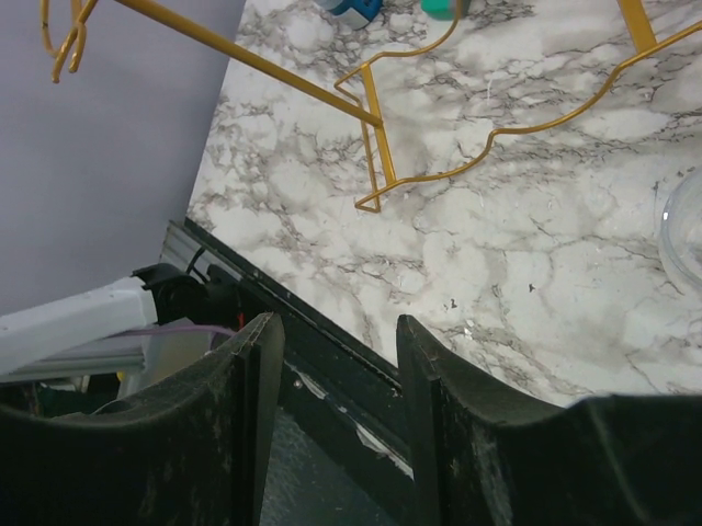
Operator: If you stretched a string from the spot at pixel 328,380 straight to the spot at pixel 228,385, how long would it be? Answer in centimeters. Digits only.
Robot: 46.6
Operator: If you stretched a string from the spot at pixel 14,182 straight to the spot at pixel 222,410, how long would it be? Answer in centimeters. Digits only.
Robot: 78.8
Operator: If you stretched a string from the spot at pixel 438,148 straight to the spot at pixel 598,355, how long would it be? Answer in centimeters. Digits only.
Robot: 25.3
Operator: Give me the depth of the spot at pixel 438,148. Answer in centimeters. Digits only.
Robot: 45.9
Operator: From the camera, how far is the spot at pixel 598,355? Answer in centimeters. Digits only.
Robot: 34.2
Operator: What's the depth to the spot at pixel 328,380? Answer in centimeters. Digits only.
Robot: 53.8
